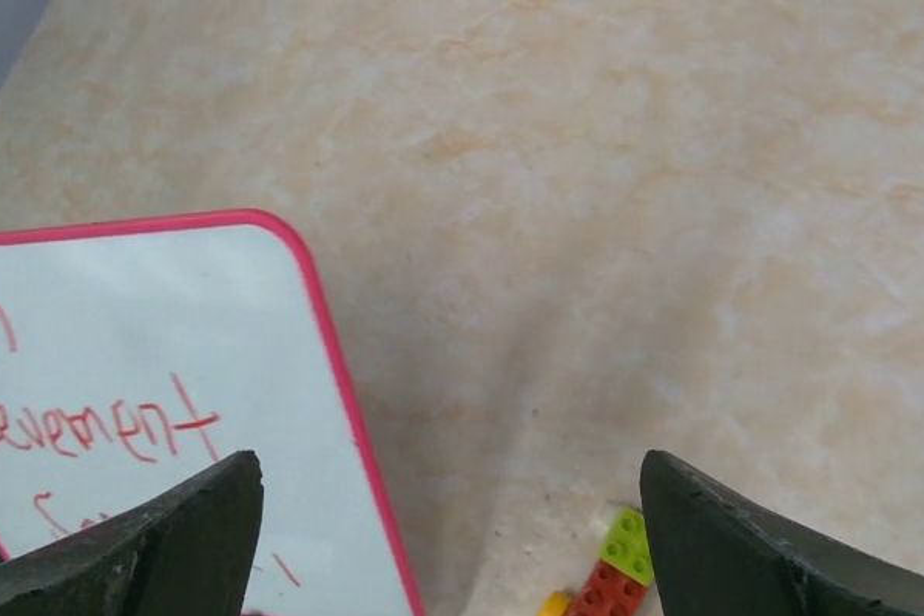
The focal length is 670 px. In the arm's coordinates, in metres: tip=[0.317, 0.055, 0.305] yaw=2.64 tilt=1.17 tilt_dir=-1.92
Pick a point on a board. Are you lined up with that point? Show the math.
Board: at (101, 354)
Going straight down, the gripper lands at: (610, 530)
Gap right in the image: about -0.240 m
Gap up in the image: about 0.085 m
Image right, in the arm's axes = (cos(yaw), sin(yaw)) = (cos(2.64), sin(2.64)) = (-0.877, 0.481)
Image up, in the arm's axes = (-sin(yaw), cos(yaw)) = (-0.481, -0.877)
Move = gap right * image right + gap up * image up = -0.240 * (-0.877, 0.481) + 0.085 * (-0.481, -0.877) = (0.170, -0.190) m
New position = tip + move = (0.317, 0.055) + (0.170, -0.190) = (0.487, -0.135) m
Distance to move = sqrt(0.170^2 + (-0.190)^2) = 0.255 m
Lined up (within 0.02 m)? 0.255 >= 0.02, so no
